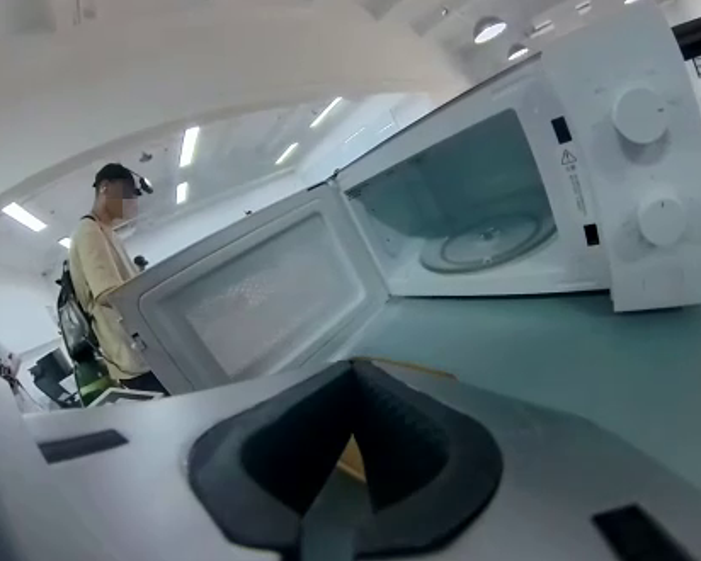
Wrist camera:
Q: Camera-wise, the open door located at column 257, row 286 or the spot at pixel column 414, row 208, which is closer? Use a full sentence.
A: In the depth comparison of the open door located at column 257, row 286 and the spot at pixel column 414, row 208, the closer one is the open door located at column 257, row 286.
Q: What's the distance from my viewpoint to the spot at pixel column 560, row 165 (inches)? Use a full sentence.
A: The range from the camera to the spot at pixel column 560, row 165 is 6.9 in.
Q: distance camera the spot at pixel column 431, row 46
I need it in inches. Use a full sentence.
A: The depth of the spot at pixel column 431, row 46 is 164.1 in.
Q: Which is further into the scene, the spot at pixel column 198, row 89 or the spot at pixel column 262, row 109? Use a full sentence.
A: Given the spot at pixel column 198, row 89 and the spot at pixel column 262, row 109, the farther one from the lens is the spot at pixel column 262, row 109.
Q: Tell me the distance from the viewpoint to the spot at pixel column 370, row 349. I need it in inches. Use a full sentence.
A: The spot at pixel column 370, row 349 appears at a camera distance of 15.1 in.
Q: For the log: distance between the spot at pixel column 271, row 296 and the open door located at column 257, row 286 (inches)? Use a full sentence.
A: The estimated distance from the open door located at column 257, row 286 to the spot at pixel column 271, row 296 is 1.0 in.
